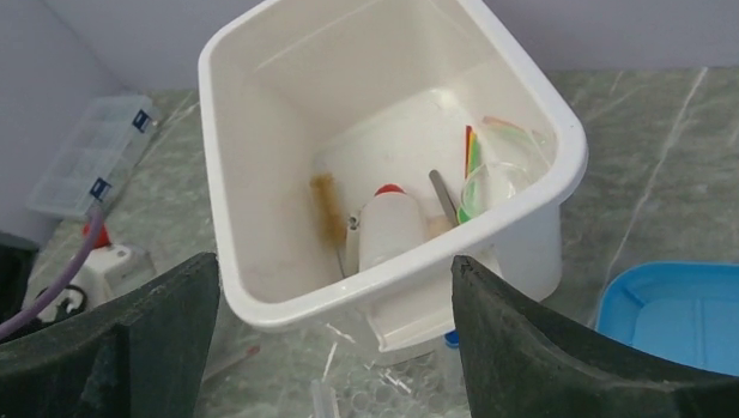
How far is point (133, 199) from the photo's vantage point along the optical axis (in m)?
0.705

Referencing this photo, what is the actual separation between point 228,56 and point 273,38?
0.159 ft

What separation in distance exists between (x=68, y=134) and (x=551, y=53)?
695mm

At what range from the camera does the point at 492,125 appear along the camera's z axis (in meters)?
0.489

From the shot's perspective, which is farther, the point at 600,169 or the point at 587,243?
the point at 600,169

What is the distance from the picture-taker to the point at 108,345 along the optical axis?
0.082 metres

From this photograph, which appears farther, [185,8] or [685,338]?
[185,8]

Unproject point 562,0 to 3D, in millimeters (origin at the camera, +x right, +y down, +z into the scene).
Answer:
(176, -190, 474)

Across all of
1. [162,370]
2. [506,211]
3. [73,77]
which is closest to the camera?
[162,370]

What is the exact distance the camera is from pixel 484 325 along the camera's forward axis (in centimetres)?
11.1

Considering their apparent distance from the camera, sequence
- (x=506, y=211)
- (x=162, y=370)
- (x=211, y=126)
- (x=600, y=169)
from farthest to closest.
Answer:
(x=600, y=169) → (x=211, y=126) → (x=506, y=211) → (x=162, y=370)

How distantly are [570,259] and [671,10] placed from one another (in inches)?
9.17

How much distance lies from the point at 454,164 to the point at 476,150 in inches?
1.00

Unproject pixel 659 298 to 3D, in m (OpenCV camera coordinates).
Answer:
(0.212, 0.066, 0.386)

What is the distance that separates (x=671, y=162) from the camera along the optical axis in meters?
0.446

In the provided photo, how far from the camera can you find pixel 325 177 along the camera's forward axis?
0.556 meters

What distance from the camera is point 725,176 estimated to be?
423 millimetres

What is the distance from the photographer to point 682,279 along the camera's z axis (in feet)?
1.264

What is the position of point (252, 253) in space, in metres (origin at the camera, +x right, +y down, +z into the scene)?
(-0.080, 0.030, 0.351)

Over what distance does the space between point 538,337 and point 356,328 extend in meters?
0.238

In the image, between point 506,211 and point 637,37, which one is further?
point 637,37

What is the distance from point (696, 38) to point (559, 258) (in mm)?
246

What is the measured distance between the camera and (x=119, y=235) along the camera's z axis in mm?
674
